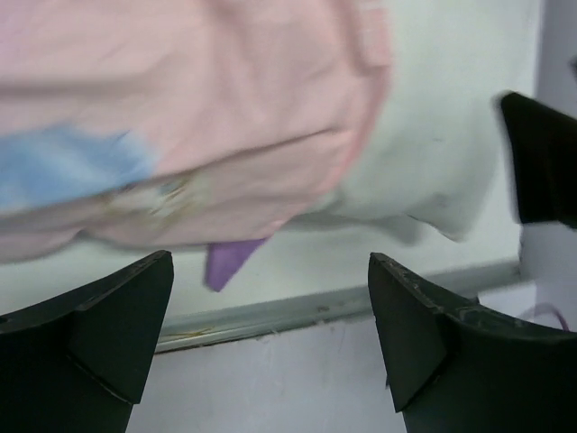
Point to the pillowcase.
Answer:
[180, 108]

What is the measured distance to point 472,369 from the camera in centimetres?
6.7

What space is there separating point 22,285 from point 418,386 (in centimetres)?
35.4

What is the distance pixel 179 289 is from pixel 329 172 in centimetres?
21.4

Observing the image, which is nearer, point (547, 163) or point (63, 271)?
point (547, 163)

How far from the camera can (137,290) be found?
0.381 feet

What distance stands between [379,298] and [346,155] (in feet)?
0.541

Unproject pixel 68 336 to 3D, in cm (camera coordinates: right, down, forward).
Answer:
(-4.8, 2.6, 7.9)

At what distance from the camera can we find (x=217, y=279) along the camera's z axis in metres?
0.402

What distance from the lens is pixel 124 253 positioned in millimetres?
355

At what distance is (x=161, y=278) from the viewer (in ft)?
0.457

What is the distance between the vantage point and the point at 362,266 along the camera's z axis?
49.9 cm

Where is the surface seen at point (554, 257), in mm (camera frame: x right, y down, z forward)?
(530, 73, 681)

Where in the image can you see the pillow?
[423,152]

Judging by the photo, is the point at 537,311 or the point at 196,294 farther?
the point at 537,311

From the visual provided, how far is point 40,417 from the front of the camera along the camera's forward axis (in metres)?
0.074

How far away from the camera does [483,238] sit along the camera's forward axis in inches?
24.35

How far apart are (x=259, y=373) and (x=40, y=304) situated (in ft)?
1.290

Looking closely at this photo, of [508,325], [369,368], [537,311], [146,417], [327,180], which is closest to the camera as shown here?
[508,325]
